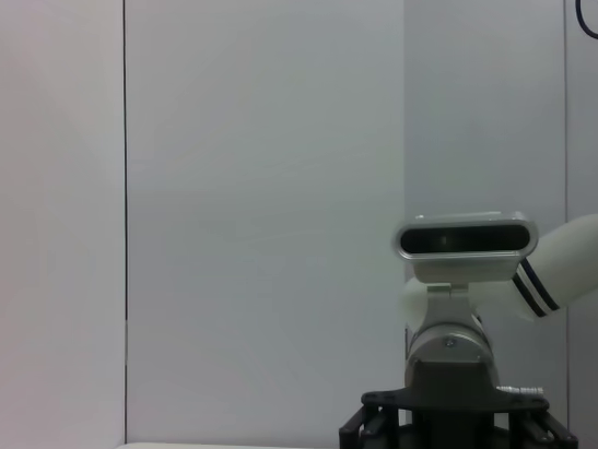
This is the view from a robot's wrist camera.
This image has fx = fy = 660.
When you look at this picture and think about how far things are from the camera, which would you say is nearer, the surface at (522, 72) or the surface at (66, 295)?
the surface at (66, 295)
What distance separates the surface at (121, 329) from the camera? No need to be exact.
around 93 cm
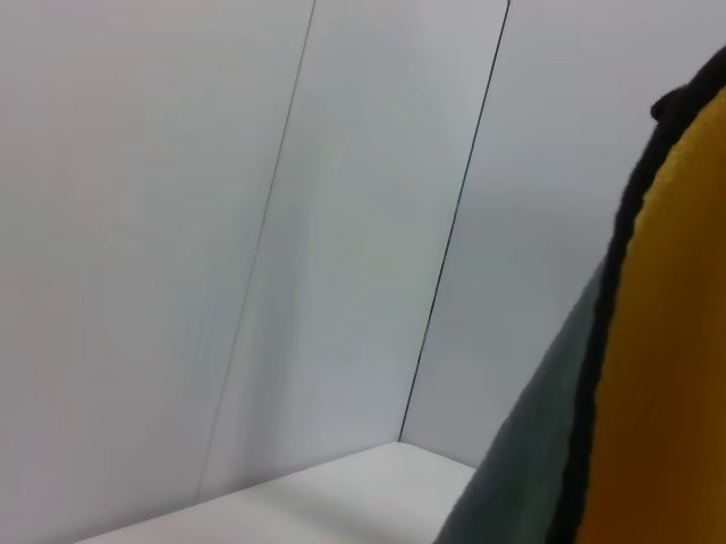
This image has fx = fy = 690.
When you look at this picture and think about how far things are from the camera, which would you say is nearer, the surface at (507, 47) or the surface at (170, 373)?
the surface at (170, 373)
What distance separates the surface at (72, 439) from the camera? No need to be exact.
around 47 cm
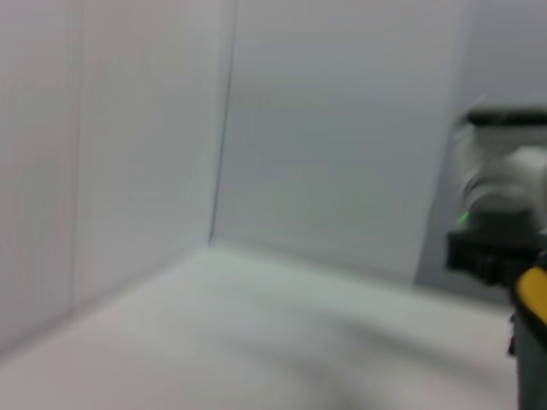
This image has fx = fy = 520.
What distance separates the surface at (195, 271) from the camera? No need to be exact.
around 100 cm
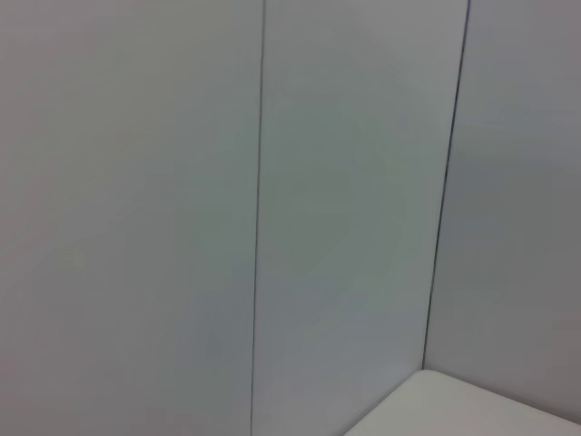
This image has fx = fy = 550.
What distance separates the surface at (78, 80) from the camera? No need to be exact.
around 34 cm
